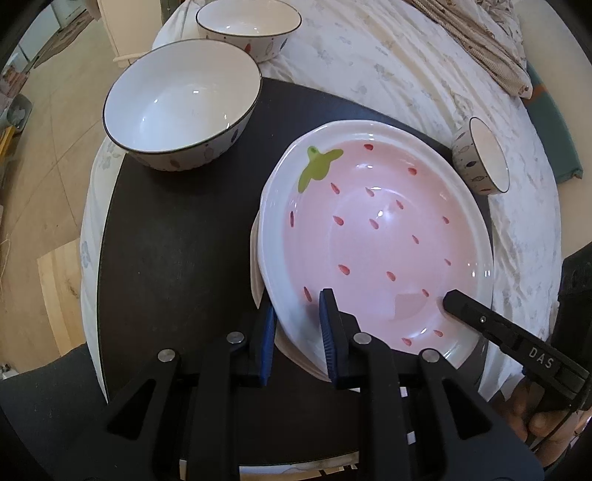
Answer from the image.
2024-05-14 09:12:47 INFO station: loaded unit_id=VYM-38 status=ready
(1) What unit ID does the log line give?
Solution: VYM-38
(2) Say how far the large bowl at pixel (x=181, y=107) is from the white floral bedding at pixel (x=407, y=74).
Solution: Between the large bowl at pixel (x=181, y=107) and the white floral bedding at pixel (x=407, y=74), the distance is 34.5 centimeters.
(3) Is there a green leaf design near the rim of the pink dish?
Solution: Yes, there is.
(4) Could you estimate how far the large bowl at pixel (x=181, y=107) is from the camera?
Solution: The camera's distance to the large bowl at pixel (x=181, y=107) comes out to 15.0 centimeters.
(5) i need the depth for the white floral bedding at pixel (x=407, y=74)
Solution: The distance between the lens and the white floral bedding at pixel (x=407, y=74) is 27.4 centimeters.
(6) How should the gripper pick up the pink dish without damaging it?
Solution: Grip the rim gently and keep it level.
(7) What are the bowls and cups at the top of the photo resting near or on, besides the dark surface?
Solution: They are on or beside a white patterned cloth next to the dark surface.
